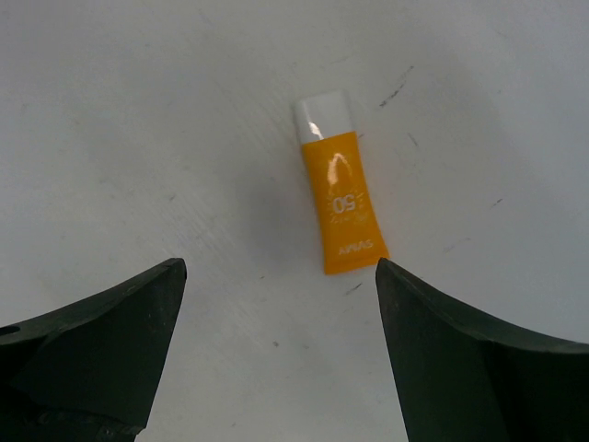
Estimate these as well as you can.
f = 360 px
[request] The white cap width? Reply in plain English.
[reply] Just about 3.2 centimetres.
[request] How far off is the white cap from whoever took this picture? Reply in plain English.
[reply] Depth: 21.8 centimetres.
